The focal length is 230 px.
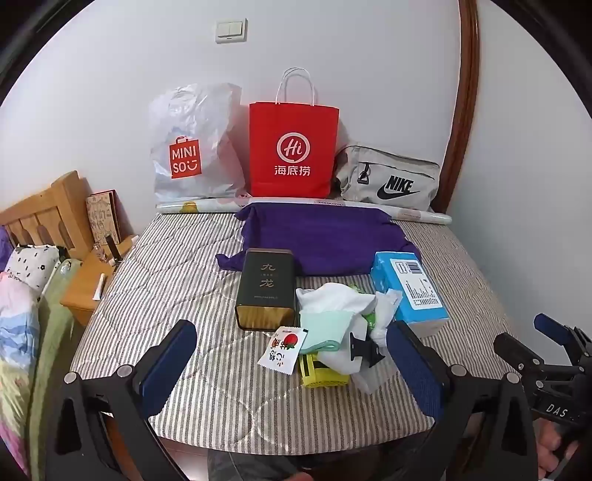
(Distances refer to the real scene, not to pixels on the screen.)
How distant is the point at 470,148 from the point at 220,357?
37.62 inches

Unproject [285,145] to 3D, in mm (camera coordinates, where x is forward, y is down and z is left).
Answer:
(530, -285, 19)

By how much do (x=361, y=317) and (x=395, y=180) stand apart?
1.516 feet

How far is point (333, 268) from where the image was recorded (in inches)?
15.80

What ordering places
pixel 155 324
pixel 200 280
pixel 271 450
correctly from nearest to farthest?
pixel 271 450, pixel 155 324, pixel 200 280

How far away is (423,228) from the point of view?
596 millimetres

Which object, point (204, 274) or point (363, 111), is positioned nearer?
point (204, 274)

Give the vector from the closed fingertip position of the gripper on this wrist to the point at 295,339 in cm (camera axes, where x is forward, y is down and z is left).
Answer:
(14.0, 6.7, -0.5)

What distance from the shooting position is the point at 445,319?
0.29 metres

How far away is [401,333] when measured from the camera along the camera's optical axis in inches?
3.56

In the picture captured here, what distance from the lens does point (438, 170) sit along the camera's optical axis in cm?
59.2

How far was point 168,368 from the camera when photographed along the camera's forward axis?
73 millimetres

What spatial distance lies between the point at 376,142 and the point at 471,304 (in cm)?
56.2

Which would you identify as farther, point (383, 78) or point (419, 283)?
point (383, 78)

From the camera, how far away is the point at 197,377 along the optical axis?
10.01 inches

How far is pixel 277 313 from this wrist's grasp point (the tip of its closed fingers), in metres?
0.17

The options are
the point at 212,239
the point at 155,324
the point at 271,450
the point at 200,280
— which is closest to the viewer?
the point at 271,450

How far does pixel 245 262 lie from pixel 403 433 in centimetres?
34.1

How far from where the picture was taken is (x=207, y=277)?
396mm

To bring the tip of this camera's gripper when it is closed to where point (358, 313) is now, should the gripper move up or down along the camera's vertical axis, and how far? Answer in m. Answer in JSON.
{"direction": "down", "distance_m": 0.037}

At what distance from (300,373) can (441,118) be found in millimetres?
888

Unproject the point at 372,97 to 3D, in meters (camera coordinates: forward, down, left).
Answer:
(0.543, -0.492, -0.246)

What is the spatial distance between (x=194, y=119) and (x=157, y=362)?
549 mm

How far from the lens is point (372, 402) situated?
0.799 ft

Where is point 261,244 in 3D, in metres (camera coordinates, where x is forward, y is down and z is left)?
(0.467, -0.027, 0.063)

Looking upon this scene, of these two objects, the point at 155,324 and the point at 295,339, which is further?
the point at 155,324

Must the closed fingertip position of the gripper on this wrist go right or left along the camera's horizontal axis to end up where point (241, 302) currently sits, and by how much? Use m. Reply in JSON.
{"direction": "left", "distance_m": 0.066}
